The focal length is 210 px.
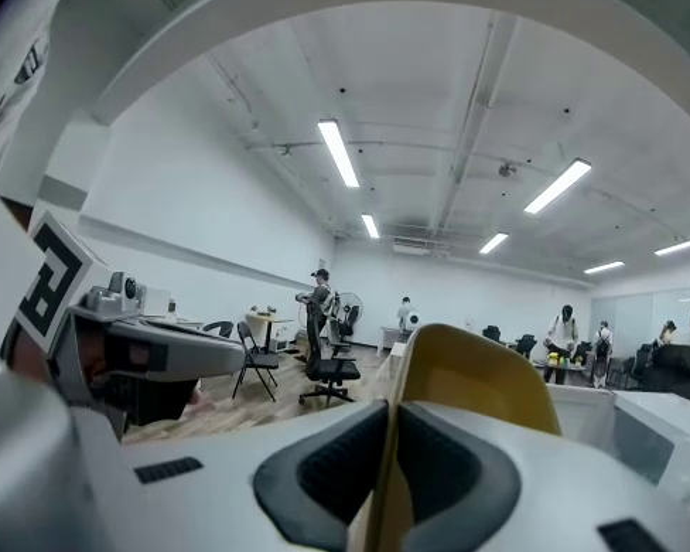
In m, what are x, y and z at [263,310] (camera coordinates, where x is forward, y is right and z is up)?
(3.727, -1.439, -0.586)

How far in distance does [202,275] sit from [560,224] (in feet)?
21.213

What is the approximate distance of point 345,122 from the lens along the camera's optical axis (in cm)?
245.3

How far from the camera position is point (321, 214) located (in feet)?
15.929

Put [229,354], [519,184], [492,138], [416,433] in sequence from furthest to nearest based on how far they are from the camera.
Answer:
[519,184] → [492,138] → [229,354] → [416,433]

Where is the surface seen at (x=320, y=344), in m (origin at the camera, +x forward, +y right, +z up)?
(2.183, -0.273, -0.708)

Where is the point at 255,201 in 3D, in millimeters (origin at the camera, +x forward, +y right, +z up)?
(3272, -1417, 1150)

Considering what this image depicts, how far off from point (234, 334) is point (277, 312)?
1.053 meters

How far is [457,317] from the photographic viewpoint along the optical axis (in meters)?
4.798

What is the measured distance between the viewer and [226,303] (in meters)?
3.006

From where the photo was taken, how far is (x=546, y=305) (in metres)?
4.014

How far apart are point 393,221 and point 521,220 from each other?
294.0cm

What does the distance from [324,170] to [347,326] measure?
11.490 ft

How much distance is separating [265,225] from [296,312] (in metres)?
1.972

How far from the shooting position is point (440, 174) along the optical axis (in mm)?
3040

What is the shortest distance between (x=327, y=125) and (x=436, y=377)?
2.366 meters

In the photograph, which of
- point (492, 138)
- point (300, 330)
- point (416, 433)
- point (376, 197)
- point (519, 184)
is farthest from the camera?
point (300, 330)

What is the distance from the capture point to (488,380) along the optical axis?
5.07 inches

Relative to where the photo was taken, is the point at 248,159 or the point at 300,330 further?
the point at 300,330

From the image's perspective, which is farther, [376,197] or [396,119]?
[376,197]

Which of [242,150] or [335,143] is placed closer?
[335,143]

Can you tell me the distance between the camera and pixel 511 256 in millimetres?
4517

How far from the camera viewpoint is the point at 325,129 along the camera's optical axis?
6.460 feet
